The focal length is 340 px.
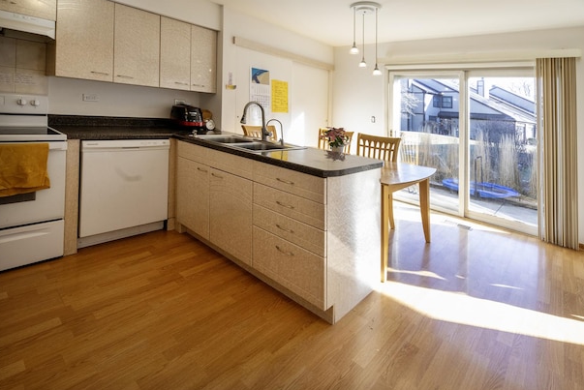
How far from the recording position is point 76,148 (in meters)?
2.47

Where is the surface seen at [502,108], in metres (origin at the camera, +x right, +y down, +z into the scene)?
(2.33, -0.95, 3.78)

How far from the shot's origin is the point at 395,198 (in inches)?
193

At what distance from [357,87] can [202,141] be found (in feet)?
9.98

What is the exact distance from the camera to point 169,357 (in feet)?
4.97

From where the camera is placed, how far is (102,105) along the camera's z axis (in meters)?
3.13

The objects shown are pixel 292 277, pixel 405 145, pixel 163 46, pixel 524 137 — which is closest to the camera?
pixel 292 277

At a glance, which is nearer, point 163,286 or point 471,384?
point 471,384

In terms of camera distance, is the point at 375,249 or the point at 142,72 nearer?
the point at 375,249

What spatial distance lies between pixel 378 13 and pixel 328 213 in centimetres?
263

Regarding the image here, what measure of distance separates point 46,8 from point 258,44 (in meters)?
1.99

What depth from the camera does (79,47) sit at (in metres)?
2.62

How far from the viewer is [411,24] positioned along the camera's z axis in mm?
3684

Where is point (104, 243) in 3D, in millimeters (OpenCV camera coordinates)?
(-1579, 408, 2803)

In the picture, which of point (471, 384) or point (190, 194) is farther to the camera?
point (190, 194)

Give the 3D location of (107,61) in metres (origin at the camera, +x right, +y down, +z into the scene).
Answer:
(-1.52, -1.10, 2.78)

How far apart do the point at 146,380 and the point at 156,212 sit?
1856 mm

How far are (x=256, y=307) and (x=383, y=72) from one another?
3819mm

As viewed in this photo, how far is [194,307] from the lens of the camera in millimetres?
1933

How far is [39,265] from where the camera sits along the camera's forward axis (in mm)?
2348

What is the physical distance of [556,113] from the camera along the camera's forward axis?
328 centimetres

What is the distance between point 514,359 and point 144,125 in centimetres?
347

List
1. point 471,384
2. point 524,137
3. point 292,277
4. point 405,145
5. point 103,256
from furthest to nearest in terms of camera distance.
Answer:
point 405,145 → point 524,137 → point 103,256 → point 292,277 → point 471,384
